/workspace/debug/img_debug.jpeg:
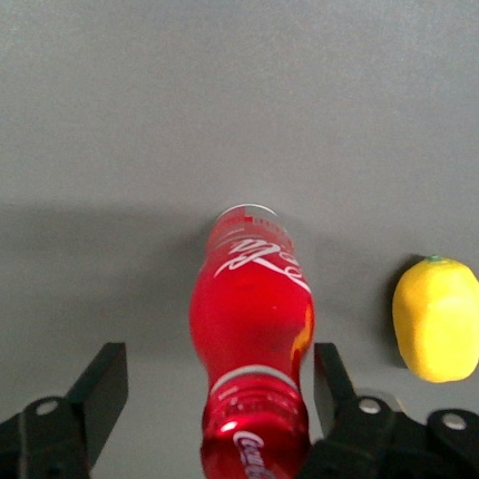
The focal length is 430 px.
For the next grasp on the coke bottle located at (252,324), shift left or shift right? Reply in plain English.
Confirmed: right.
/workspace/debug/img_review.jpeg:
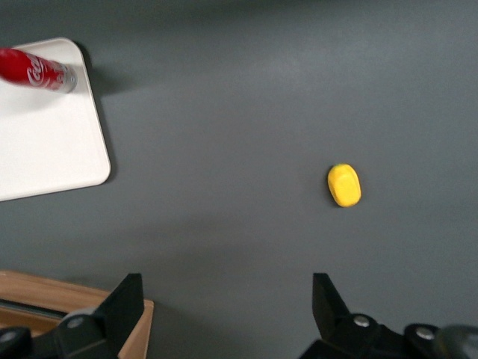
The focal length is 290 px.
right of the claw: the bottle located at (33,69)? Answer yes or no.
No
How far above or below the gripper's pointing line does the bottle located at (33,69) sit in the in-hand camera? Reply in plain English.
Should be 17.7 cm up.
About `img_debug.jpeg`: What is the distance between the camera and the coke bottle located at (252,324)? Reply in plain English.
The depth is 14.3 cm.
